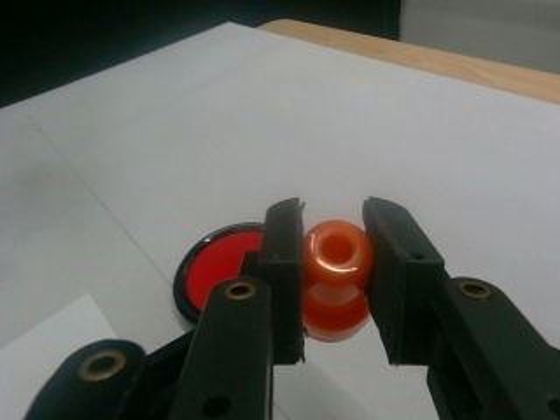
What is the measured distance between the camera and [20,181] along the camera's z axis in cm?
31.6

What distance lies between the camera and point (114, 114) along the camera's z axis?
1.249 ft

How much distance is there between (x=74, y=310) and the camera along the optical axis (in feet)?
0.685

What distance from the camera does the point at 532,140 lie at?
0.254m

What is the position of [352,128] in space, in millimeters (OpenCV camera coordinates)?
(58, -65, 300)

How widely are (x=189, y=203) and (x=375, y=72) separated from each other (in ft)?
0.748

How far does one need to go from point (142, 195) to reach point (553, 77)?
0.383 m

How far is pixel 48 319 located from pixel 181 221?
8.9 centimetres

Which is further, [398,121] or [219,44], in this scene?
[219,44]

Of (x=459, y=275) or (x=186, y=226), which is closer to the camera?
(x=459, y=275)

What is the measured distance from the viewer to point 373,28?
1439 millimetres

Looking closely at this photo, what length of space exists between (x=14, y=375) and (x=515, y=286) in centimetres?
24.2

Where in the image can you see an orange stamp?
(333, 273)

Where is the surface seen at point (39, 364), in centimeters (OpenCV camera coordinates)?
(-11.5, 7.4, 18.8)

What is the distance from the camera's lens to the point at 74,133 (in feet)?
1.194

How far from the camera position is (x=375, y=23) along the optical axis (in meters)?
1.433

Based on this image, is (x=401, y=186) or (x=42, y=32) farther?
(x=42, y=32)

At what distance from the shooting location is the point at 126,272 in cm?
22.4
